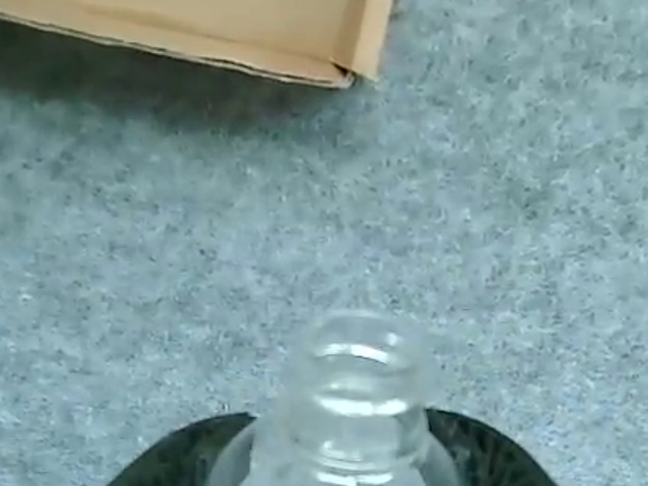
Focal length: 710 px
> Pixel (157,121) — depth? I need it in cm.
The depth is 21 centimetres.
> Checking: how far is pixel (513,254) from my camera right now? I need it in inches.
Close to 8 inches.
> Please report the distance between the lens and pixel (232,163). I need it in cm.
Estimated at 21 centimetres.
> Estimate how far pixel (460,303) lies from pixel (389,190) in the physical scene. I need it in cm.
Close to 4 centimetres.
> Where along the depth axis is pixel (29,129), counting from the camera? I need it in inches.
Around 8 inches.
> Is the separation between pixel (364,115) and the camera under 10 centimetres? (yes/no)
No.
